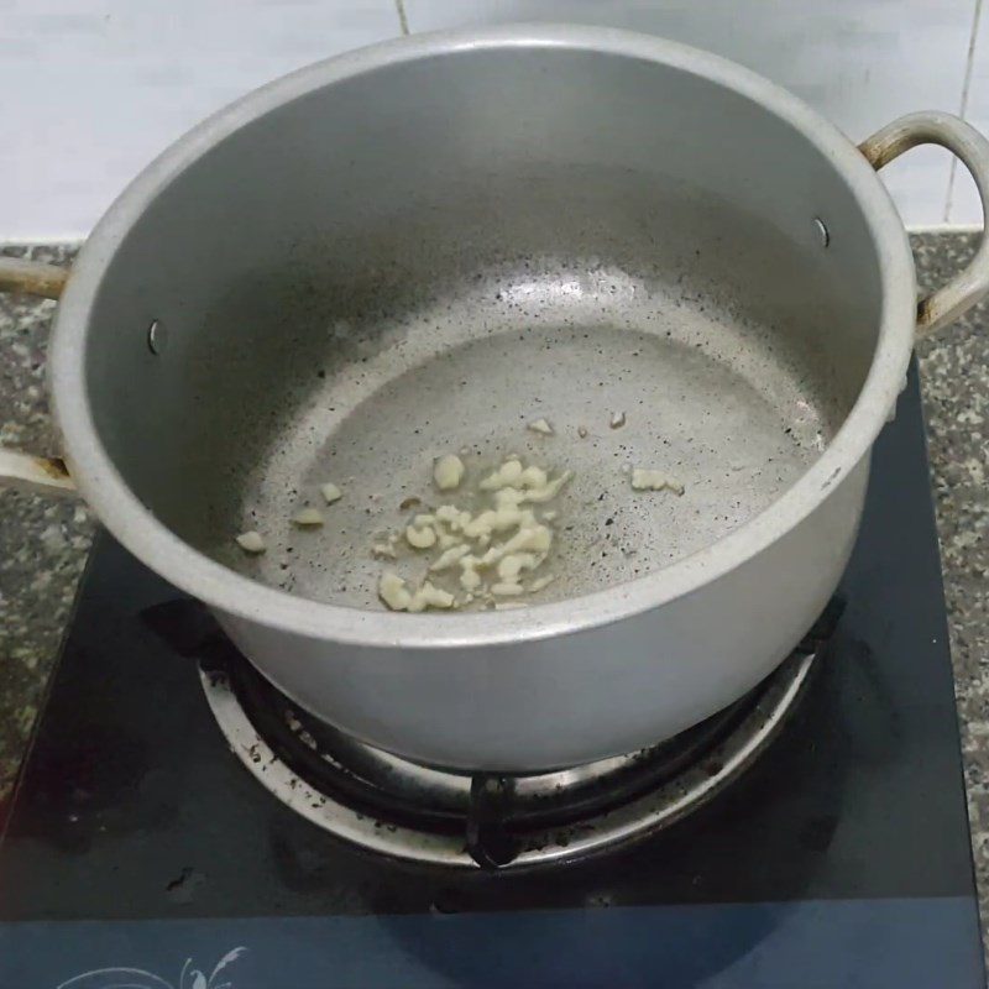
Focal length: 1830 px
camera to the pot rim distance pls
Answer in mm. Tell me briefly. Answer: The camera is 460 millimetres from the pot rim.
Sanity check: how long is the pot rim really? Answer in mm. Tell me briefly. Answer: I'd guess 235 millimetres.
